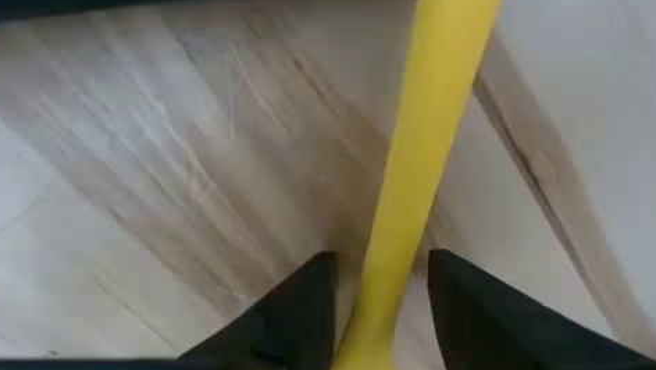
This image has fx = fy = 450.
1. Pixel <117, 35> further away than pixel <637, 299>?
no
2. how far away is pixel <109, 299> from the camera in this shot
Tell me briefly.
Estimated at 10.0 cm.
3. From the camera, how far is pixel <198, 7>? Tell me briefly.
Its depth is about 9.0 cm.
4. I need to know if pixel <473, 192> is closer than 20 cm to the camera.
yes
5. More than 20 cm between the camera and pixel <478, 79>?
no
6. Depth estimate for pixel <4, 155>, please. Tell me briefly.
Close to 9.1 cm.
